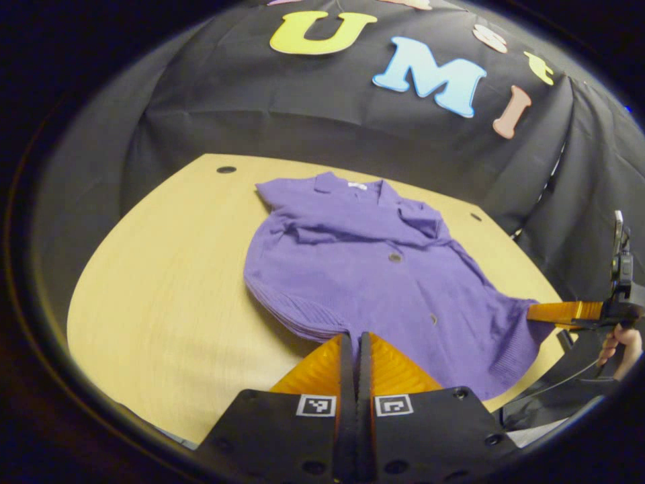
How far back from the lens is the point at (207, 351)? 185 mm
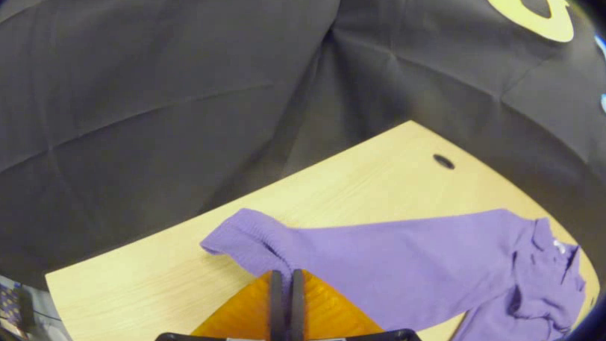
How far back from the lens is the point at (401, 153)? 446 mm
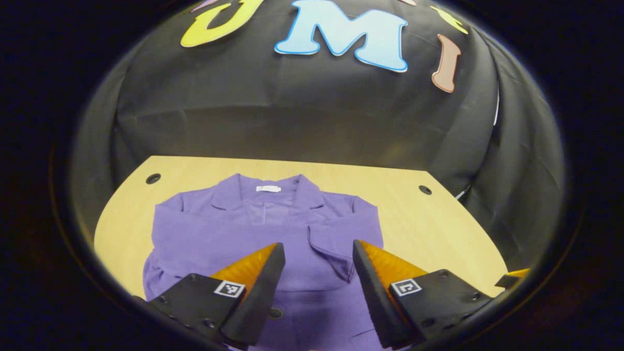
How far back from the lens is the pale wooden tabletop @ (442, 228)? 284 mm
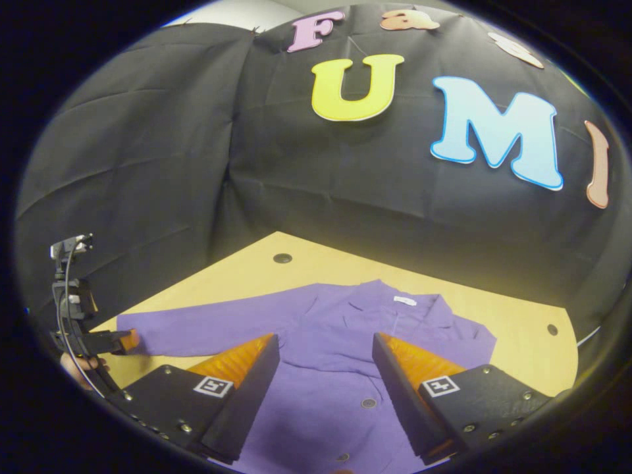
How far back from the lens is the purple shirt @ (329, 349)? 309 mm
